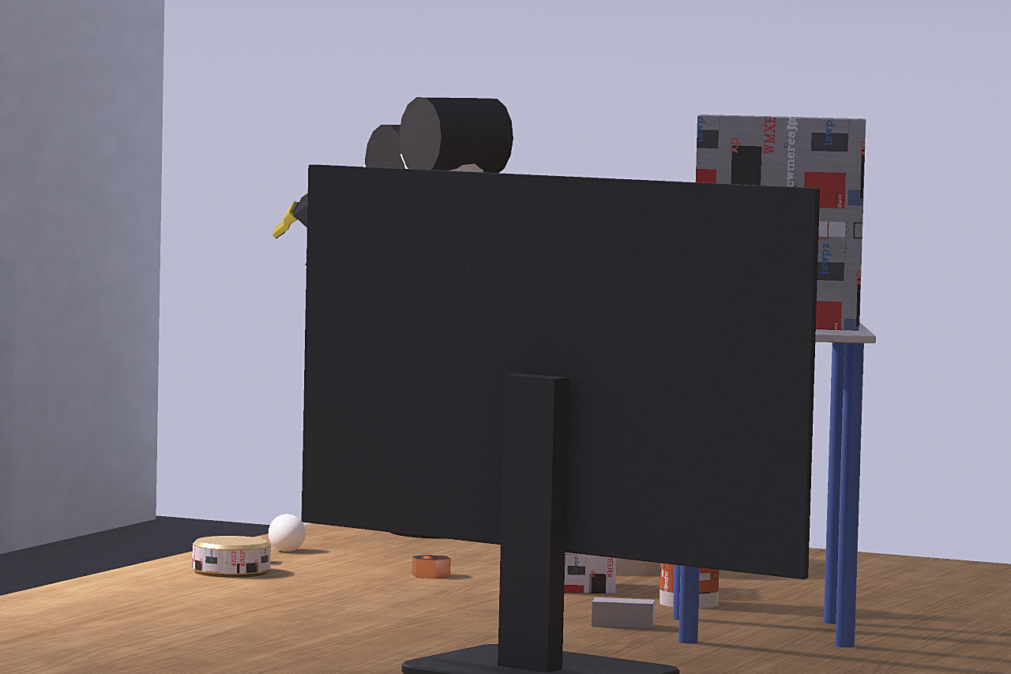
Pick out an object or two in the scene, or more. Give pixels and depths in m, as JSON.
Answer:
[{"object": "nut", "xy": [431, 567], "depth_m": 4.105}, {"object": "ball", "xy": [287, 533], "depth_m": 4.270}]

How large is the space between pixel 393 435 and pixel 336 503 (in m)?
0.097

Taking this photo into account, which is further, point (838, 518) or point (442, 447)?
point (838, 518)

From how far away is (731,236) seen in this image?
334.5 cm

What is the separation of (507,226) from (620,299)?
139mm

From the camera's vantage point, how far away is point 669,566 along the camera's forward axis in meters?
3.940

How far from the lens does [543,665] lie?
3450 mm

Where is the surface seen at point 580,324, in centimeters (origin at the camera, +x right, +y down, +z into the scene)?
(6.8, -1.1, 344.0)

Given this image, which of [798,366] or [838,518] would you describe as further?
[838,518]

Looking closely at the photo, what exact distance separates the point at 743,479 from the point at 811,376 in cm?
11.6

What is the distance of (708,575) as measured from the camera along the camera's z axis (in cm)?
393.8

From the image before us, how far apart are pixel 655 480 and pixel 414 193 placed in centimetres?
37.0

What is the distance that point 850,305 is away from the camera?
3.720 metres

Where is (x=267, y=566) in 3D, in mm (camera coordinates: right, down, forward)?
(-259, 250, 4103)

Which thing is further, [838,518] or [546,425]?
[838,518]

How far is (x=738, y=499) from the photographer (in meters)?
3.354

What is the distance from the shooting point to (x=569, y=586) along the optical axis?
402.2 centimetres

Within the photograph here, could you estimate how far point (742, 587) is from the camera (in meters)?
4.094
